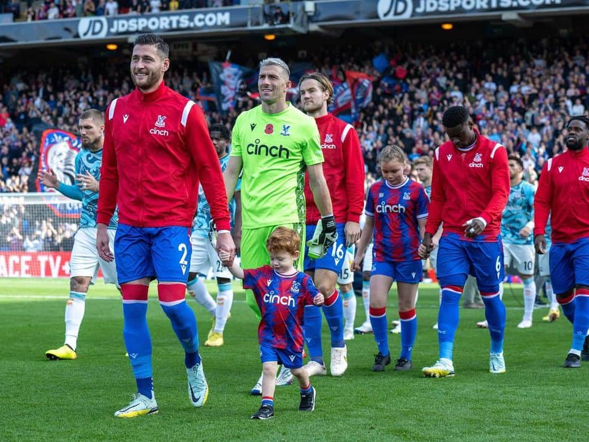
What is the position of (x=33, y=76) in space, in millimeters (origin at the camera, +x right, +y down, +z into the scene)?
(-11733, -6472, 42272)

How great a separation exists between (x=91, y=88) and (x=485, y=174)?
34.6m

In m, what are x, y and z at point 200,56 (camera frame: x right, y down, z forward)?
(-3.98, -6.93, 39.73)

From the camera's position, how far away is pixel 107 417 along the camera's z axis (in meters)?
5.96

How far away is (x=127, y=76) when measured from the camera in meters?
40.7

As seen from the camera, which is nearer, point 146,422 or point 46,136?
point 146,422

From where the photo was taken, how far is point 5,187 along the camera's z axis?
32.0 m

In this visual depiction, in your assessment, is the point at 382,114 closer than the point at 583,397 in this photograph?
No

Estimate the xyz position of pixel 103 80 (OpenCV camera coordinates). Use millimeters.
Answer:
(-8365, -6166, 41168)

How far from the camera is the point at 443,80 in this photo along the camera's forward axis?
107 feet

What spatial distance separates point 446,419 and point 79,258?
15.8ft

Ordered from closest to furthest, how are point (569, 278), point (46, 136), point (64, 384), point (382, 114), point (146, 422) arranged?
point (146, 422) < point (64, 384) < point (569, 278) < point (46, 136) < point (382, 114)

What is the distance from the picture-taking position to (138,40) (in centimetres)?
617

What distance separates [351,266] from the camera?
33.1 ft

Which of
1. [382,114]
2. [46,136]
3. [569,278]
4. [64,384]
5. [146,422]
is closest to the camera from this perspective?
[146,422]

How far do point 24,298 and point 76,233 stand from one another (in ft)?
28.2

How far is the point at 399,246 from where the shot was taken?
8.72 metres

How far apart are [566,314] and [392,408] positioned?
3767mm

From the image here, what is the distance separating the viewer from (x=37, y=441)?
206 inches

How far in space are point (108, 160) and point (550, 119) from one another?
23.6 m

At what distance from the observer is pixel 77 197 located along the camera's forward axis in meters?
9.07

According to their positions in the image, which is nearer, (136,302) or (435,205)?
(136,302)

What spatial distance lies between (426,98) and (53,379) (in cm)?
2564
